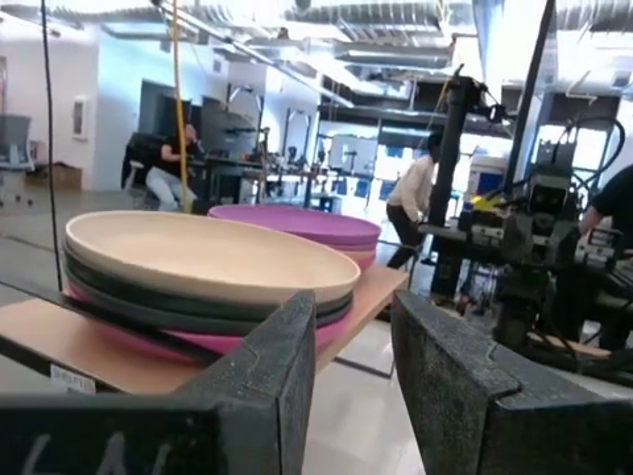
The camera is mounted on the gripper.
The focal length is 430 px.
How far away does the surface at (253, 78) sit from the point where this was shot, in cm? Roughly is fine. 524 centimeters
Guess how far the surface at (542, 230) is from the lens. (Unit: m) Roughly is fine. 0.58 meters
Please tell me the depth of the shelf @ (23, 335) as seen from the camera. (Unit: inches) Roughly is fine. 10 inches
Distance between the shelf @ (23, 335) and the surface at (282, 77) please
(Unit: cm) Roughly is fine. 525 centimeters
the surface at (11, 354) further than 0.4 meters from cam Nope
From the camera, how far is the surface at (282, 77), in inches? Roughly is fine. 201 inches
